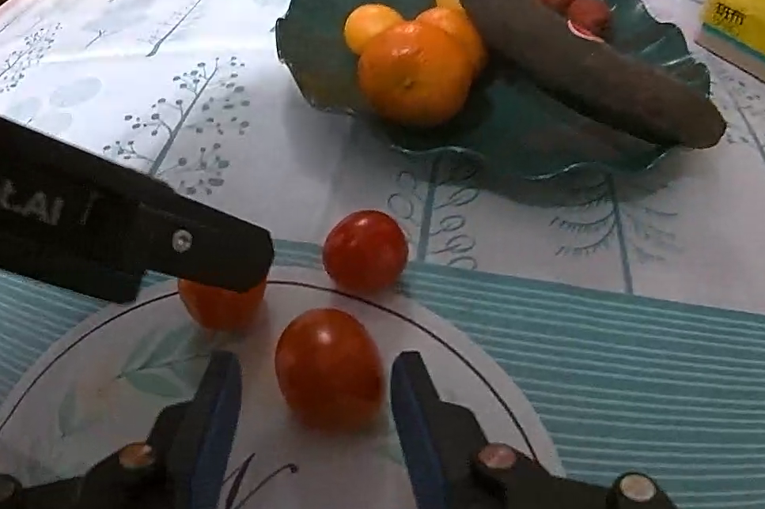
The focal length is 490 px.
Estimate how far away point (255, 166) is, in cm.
21.3
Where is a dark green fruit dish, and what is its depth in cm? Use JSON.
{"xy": [509, 123], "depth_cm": 20.4}
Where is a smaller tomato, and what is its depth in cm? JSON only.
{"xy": [363, 252], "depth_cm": 15.0}
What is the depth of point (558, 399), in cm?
13.1
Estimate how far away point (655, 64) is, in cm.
21.4
